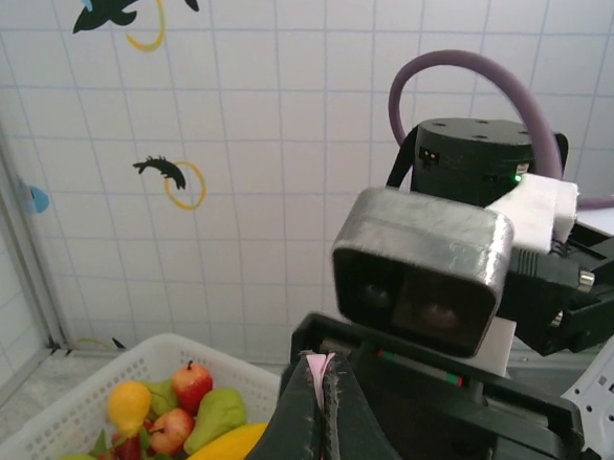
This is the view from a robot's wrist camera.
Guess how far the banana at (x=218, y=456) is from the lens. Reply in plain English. Along the camera's viewing axis, the banana at (x=218, y=456) is 47.1 cm out.
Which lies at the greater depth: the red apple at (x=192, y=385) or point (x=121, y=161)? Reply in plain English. For the red apple at (x=192, y=385) versus point (x=121, y=161), the deeper object is point (x=121, y=161).
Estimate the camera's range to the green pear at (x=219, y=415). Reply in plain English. The green pear at (x=219, y=415) sits 50.7 cm from the camera.
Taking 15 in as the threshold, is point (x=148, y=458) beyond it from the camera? Yes
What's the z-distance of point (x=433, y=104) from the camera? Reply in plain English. The camera sees point (x=433, y=104) at a depth of 57.9 cm.
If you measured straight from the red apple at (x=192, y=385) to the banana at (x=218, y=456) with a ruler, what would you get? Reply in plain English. A straight line from the red apple at (x=192, y=385) to the banana at (x=218, y=456) would be 9.9 cm long.
